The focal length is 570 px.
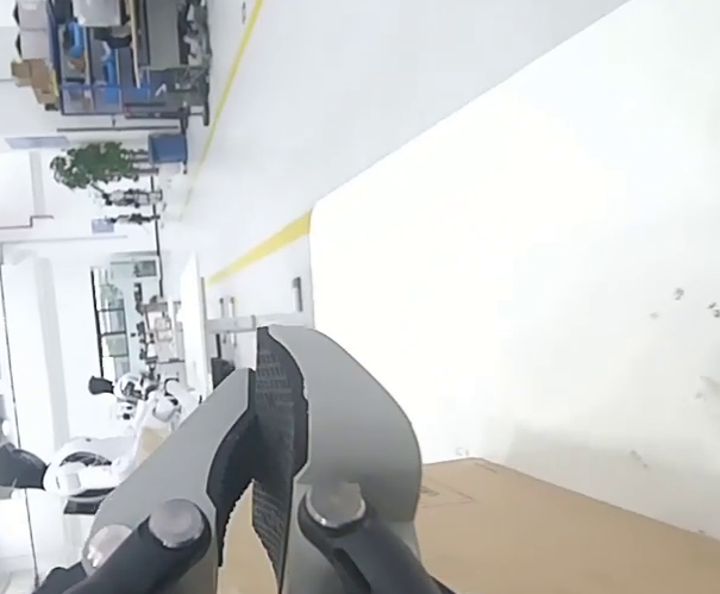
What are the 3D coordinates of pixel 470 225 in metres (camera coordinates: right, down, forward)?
(0.081, -0.053, 0.471)

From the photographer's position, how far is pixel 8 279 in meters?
6.547

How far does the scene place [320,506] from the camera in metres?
0.082

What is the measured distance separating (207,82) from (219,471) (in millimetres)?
5779

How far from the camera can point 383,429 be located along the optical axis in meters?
0.098

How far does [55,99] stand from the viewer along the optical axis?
15.609 feet

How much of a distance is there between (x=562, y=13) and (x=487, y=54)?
0.834 ft

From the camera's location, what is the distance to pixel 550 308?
38.5cm

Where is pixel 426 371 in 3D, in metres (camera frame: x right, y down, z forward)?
(0.058, 0.073, 0.555)

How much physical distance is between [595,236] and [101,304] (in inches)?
284.62

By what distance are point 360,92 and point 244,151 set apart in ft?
6.995

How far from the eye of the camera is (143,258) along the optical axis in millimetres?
6929

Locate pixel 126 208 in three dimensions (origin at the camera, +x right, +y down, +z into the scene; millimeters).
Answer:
(-2883, -1075, 6799)

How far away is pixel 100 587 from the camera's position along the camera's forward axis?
0.069 meters

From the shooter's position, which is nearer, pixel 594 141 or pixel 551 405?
pixel 594 141

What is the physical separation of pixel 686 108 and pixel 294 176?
9.481 feet

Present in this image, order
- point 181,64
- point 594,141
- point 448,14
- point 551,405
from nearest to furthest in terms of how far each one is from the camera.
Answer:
point 594,141 → point 551,405 → point 448,14 → point 181,64

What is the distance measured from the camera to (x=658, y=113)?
0.982 ft

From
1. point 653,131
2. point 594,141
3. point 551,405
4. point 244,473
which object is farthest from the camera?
point 551,405

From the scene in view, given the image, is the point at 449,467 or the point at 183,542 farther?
the point at 449,467

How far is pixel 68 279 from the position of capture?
674.7 centimetres

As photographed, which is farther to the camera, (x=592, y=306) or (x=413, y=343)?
(x=413, y=343)

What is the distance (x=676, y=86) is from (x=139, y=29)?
554.9 centimetres
